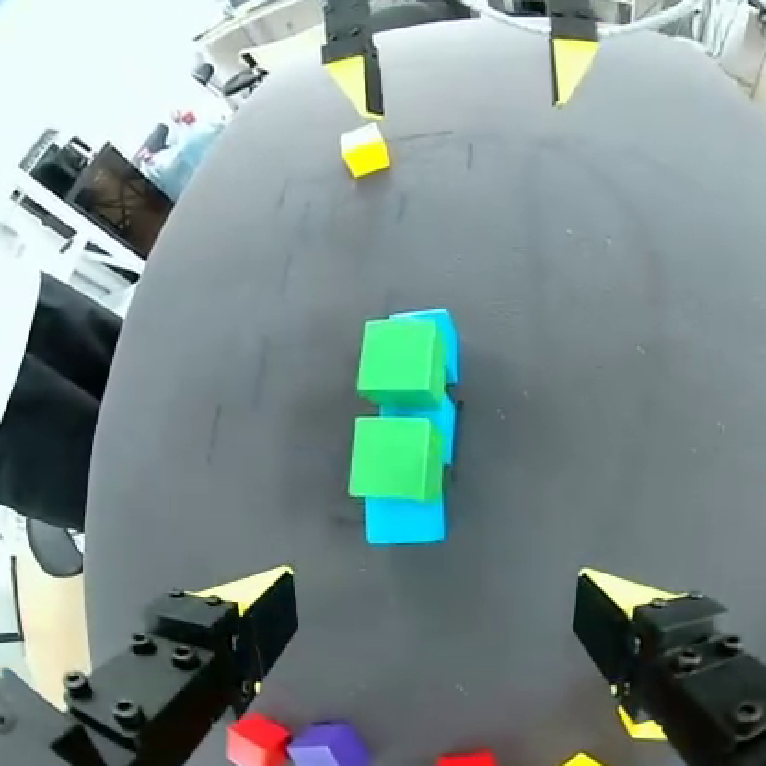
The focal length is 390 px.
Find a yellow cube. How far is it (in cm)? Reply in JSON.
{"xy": [365, 148], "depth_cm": 23.1}
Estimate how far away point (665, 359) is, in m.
0.18
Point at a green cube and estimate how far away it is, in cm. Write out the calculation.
Pixel: (393, 452)
Opposite edges: (394, 498), (398, 419)
Size in pixels = √((398 − 394)² + (498 − 419)²) = 79 px
Physical size ≈ 3.0 cm
Distance = focal length × physical size / size in pixels = 390 × 3.0 / 79 = 14.8 cm
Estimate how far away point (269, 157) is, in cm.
30.0
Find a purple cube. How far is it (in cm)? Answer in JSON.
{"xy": [332, 757], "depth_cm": 14.6}
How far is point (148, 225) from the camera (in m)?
1.21
